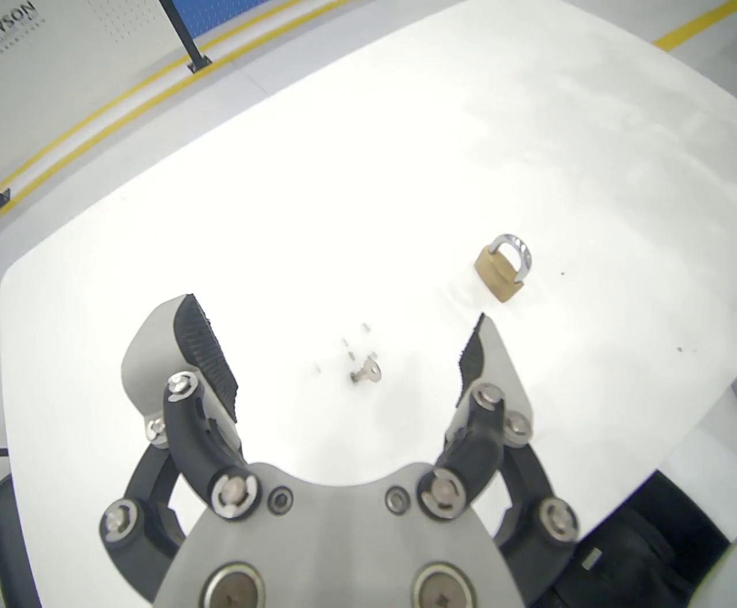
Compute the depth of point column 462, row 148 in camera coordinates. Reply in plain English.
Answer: Point column 462, row 148 has a depth from the camera of 31.7cm.
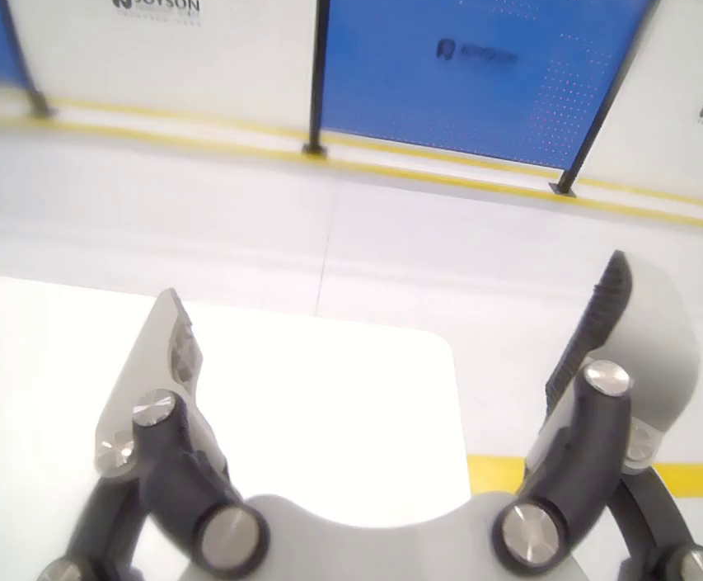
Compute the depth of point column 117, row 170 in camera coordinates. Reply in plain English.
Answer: Point column 117, row 170 has a depth from the camera of 179.6cm.
